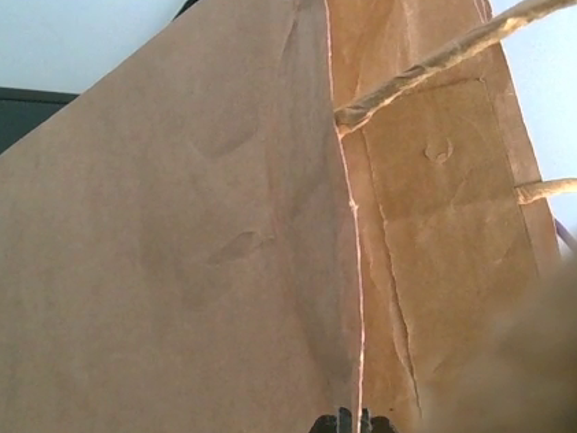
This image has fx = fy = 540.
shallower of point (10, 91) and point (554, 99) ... point (554, 99)
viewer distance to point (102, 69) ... 834 millimeters
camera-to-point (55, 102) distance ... 764 millimeters
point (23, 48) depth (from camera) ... 711 millimeters
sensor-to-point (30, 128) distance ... 696 millimeters
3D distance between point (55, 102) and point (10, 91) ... 59 millimeters
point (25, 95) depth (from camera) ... 732 millimeters
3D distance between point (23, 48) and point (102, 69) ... 134 millimeters
